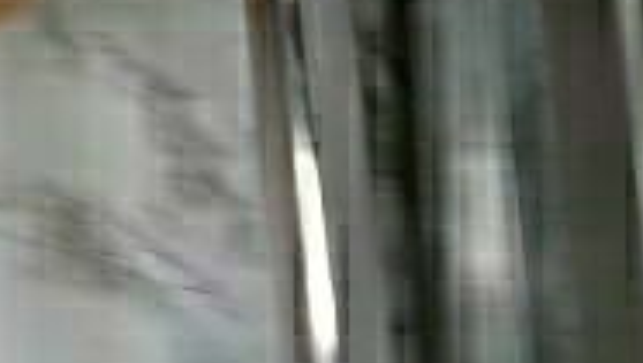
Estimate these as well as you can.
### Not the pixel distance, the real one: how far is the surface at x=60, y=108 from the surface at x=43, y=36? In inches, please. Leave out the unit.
0.8

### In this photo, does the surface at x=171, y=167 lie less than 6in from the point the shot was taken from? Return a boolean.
False

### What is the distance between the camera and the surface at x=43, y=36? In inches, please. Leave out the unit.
11.4

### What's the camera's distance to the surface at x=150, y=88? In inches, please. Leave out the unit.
12.3

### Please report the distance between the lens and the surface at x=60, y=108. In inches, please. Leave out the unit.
11.5

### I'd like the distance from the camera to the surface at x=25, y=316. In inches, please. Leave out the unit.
11.1

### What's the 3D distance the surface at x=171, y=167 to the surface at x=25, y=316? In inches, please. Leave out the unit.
2.4

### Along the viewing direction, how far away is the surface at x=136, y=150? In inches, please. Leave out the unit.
12.1

